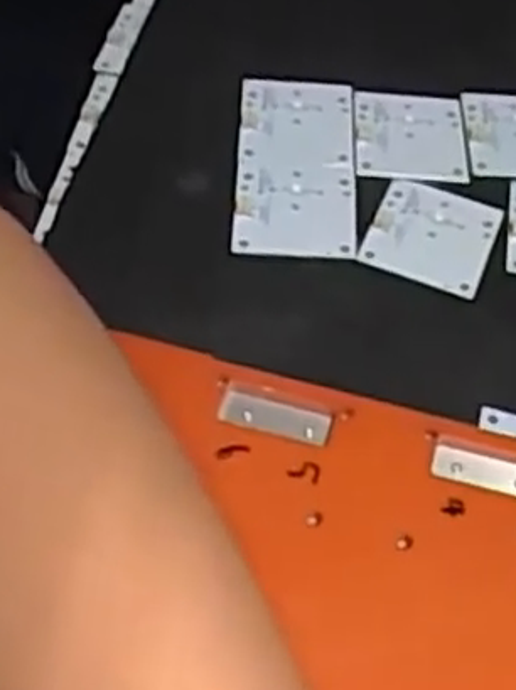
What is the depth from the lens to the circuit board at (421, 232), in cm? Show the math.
Opposite edges: (374, 216), (490, 257)
Physical size across the line of sight ≈ 4.6 cm
Apparent size = √((490 − 374)² + (257 − 216)²) = 123 px
Focal length ≈ 1100 px
Distance = focal length × physical size / apparent size = 1100 × 4.6 / 123 = 41.1 cm
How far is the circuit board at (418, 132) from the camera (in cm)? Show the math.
Opposite edges: (354, 137), (464, 137)
Physical size across the line of sight ≈ 4.4 cm
Apparent size = 464 − 354 = 110 px
Distance = focal length × physical size / apparent size = 1100 × 4.4 / 110 = 44.0 cm
